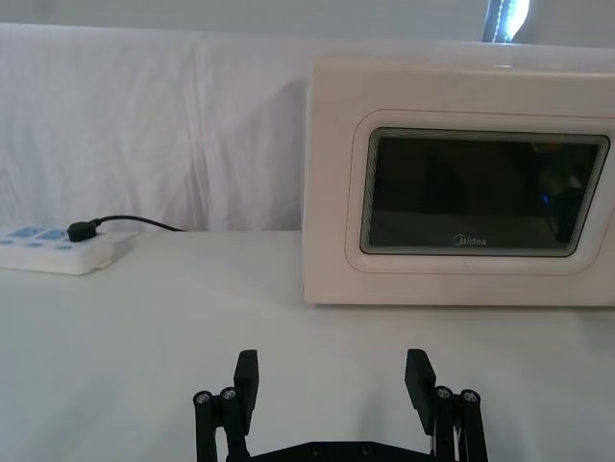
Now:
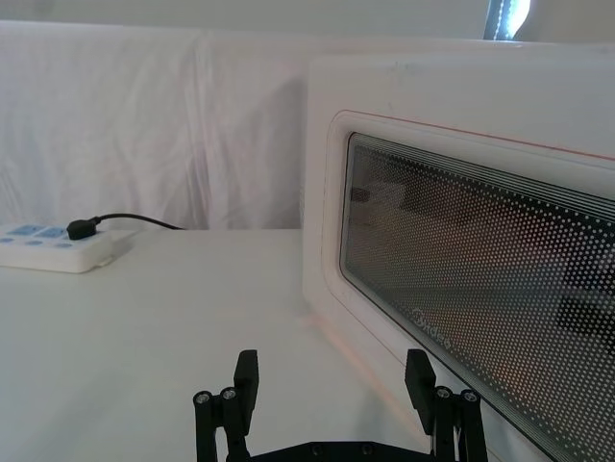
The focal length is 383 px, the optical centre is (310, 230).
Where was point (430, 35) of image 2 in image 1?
[428, 37]
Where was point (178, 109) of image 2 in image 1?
[178, 111]
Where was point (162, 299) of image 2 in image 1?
[163, 301]
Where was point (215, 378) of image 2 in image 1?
[215, 378]
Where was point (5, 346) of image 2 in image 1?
[5, 347]
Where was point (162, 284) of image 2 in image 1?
[163, 285]
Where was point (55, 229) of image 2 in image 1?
[55, 231]
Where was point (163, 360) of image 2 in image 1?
[165, 361]
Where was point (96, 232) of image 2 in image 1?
[96, 234]
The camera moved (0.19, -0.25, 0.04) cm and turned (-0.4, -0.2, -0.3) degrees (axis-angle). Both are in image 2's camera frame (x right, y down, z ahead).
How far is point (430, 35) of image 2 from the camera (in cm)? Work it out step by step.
Same point in image 1: (428, 37)
Lens distortion: small
Corrected for the turn = (428, 37) rotated by (0.4, 0.2, 0.3) degrees = (431, 34)
Shift in x = 431 - 430 = 1 px, too small to triangulate
Estimated depth: about 82.0 cm
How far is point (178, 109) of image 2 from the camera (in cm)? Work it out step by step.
Same point in image 1: (178, 111)
Lens distortion: small
Corrected for the turn = (178, 111) rotated by (0.4, 0.2, 0.3) degrees = (180, 108)
Shift in x = 180 - 178 = 2 px, too small to triangulate
Estimated depth: about 60.6 cm
